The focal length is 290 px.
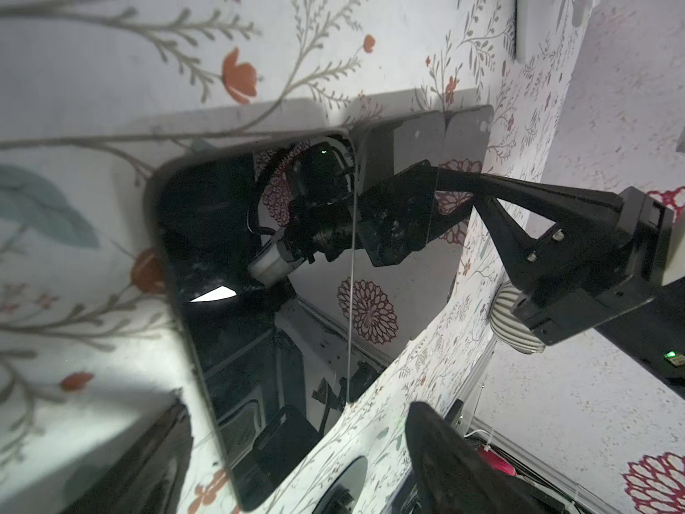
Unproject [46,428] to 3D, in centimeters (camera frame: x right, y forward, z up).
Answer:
(-7.2, 6.0, -3.9)

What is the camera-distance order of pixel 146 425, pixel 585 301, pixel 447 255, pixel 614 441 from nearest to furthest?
pixel 146 425
pixel 585 301
pixel 447 255
pixel 614 441

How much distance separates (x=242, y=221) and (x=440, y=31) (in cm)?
13.4

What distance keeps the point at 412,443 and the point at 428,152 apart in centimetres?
11.8

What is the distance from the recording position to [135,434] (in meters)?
0.079

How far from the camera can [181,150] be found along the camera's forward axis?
6.7cm

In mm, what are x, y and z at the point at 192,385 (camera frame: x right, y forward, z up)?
(-50, 90, -40)

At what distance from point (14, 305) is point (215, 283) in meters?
0.044

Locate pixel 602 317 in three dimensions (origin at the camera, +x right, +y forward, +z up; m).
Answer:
(0.140, 0.180, -0.031)

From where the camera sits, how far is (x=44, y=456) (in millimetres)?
62

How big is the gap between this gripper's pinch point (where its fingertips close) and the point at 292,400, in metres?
0.041

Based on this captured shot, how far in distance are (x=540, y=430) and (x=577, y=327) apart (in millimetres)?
647

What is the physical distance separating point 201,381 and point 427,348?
240 millimetres

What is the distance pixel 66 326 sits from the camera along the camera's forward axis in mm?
58

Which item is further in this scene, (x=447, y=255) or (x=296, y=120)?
(x=447, y=255)

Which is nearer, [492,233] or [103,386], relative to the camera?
[103,386]

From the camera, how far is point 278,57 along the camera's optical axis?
8.1 cm

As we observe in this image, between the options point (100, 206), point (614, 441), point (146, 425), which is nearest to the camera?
point (100, 206)

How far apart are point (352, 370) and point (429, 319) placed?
100mm

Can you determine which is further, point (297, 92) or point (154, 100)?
point (297, 92)

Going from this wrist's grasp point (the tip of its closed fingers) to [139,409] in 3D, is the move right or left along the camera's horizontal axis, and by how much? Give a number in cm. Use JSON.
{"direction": "left", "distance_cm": 4.6}

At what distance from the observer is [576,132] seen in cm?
48.6

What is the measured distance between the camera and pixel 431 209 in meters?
0.175

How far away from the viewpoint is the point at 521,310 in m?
0.211

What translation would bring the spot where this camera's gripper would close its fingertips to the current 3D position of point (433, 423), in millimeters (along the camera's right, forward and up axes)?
(38, -11, 8)

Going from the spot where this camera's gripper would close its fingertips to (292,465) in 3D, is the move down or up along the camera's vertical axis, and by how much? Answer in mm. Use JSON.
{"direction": "down", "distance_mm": 52}

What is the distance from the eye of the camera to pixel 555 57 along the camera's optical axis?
0.328 m
